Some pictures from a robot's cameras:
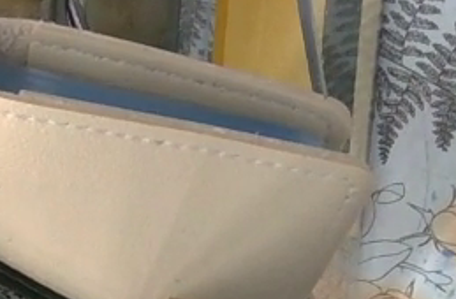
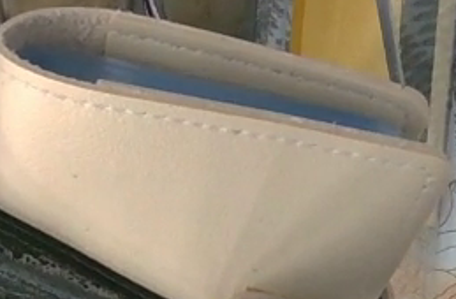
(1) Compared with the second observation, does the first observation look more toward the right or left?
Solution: right
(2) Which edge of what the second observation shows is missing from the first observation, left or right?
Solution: left
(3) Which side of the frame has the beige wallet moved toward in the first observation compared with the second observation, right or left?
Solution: left
